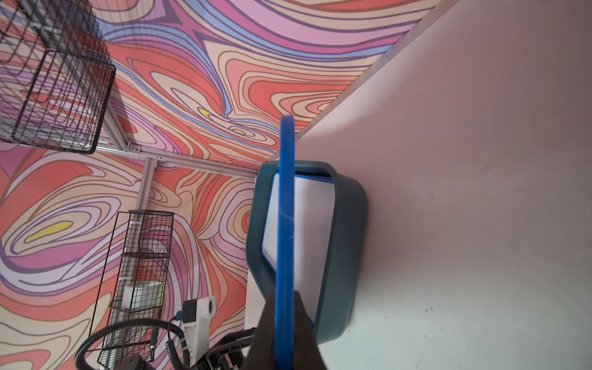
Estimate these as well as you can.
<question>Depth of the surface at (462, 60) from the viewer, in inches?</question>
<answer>Looks like 8.6 in.</answer>
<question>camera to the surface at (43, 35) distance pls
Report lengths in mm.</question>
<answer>295 mm or so.</answer>
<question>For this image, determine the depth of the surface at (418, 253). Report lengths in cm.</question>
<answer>It's about 22.7 cm away.</answer>
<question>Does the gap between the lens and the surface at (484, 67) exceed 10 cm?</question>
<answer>Yes.</answer>
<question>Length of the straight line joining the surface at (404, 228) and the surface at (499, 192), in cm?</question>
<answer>My estimate is 9.2 cm.</answer>
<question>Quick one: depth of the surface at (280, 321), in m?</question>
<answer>Roughly 0.063 m from the viewpoint.</answer>
